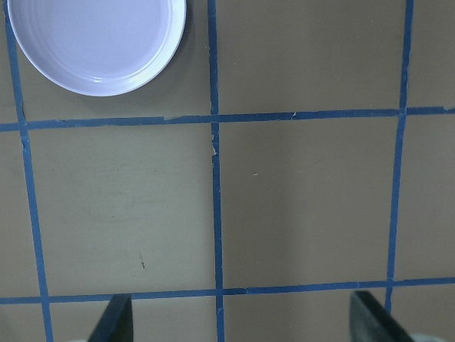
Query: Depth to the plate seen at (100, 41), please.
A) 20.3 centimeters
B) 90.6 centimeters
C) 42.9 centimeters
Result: C
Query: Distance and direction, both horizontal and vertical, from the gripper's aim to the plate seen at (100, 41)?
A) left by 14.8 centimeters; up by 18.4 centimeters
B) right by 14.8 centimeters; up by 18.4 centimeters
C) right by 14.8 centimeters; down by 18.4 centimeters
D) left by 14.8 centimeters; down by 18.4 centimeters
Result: A
